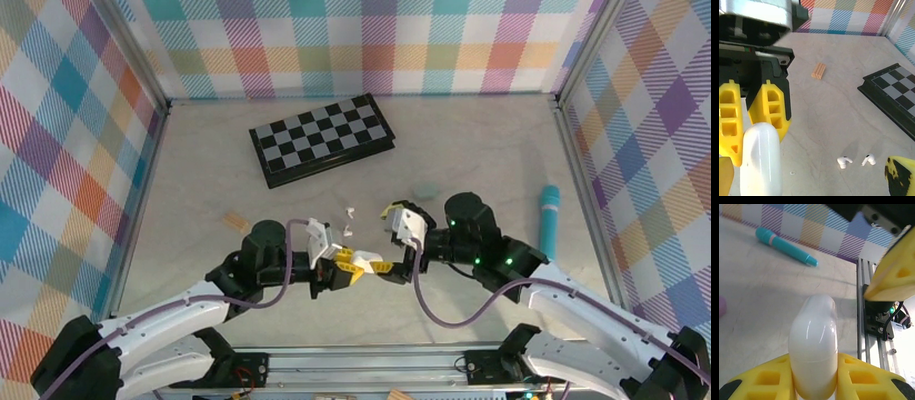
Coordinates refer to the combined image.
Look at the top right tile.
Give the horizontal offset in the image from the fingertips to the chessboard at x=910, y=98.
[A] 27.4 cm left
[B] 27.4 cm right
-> B
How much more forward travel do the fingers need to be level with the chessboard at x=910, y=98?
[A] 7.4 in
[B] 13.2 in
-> B
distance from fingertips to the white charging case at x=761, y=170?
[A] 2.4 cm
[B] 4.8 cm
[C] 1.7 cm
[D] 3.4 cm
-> D
